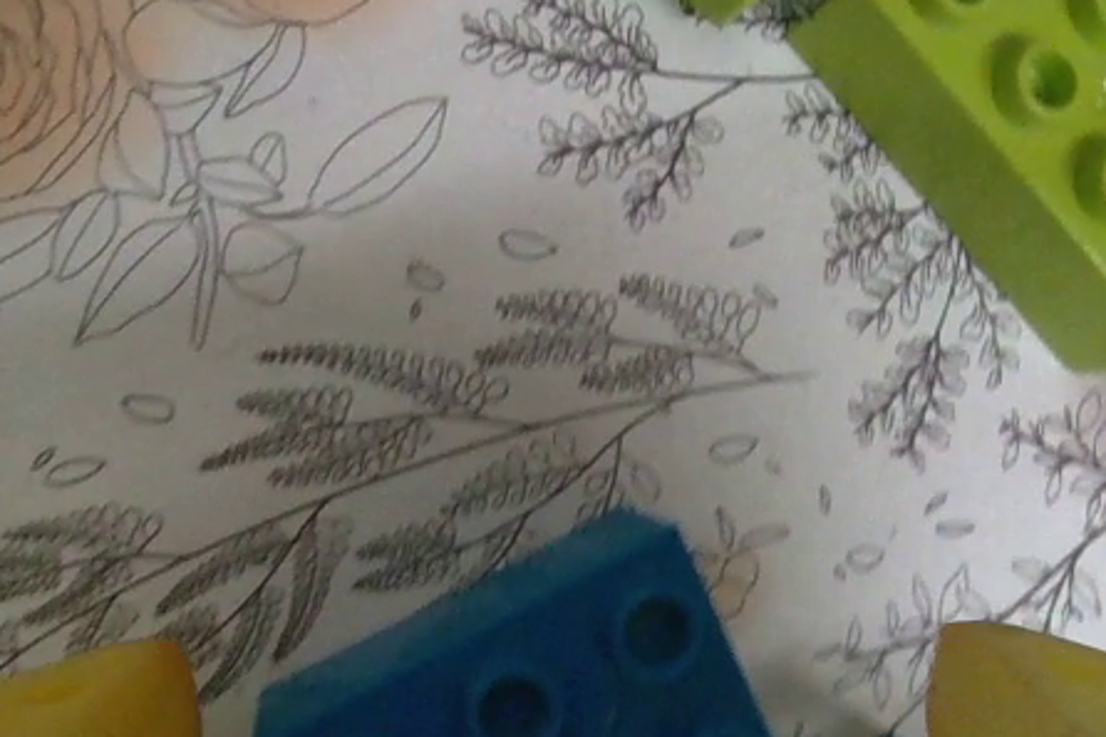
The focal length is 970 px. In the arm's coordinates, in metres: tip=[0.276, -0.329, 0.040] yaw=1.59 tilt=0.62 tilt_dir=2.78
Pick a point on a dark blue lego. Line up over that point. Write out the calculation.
Dark blue lego: at (524, 725)
Spot straight below the gripper: (560, 678)
Gap right in the image ≈ -0.004 m
Gap up in the image ≈ -0.005 m
Image right, in the arm's axes = (cos(yaw), sin(yaw)) = (cos(1.59), sin(1.59)) = (-0.019, 1.000)
Image up, in the arm's axes = (-sin(yaw), cos(yaw)) = (-1.000, -0.019)
Move = gap right · image right + gap up · image up = -0.004 · (-0.019, 1.000) + (-0.005) · (-1.000, -0.019) = (0.005, -0.004) m
New position = tip + move = (0.276, -0.329) + (0.005, -0.004) = (0.281, -0.333) m
Distance to move = √(0.005² + (-0.004)²) = 0.006 m
Lined up before moving (within 0.02 m)? 0.006 < 0.02, so yes
